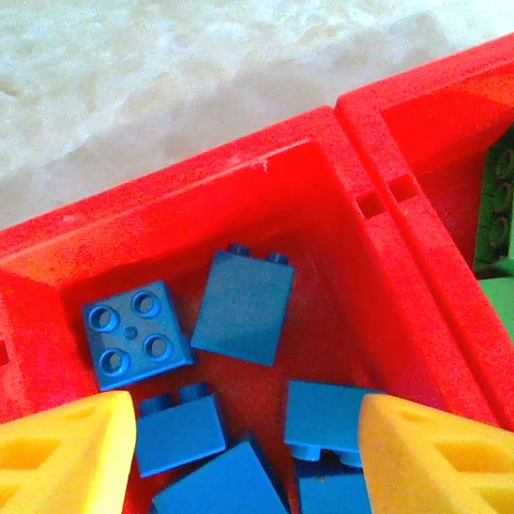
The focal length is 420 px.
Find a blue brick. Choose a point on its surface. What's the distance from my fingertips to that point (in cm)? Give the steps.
Where the fingertips would meet: at (247, 414), depth: about 9.4 cm
Blue brick: at (137, 342), depth: about 14.9 cm
Forward = object depth - fingertip depth = 14.9 - 9.4 = 5.5 cm
Right of the fingertips: about -3.8 cm
Down from the fingertips: about -0.5 cm
Total distance = sqrt(forward^2 + right^2 + down^2) = sqrt(5.5^2 + (-3.8)^2 + (-0.5)^2) = 6.7 cm
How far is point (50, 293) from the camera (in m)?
0.146
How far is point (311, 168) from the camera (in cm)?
13.8
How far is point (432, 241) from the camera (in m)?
0.114
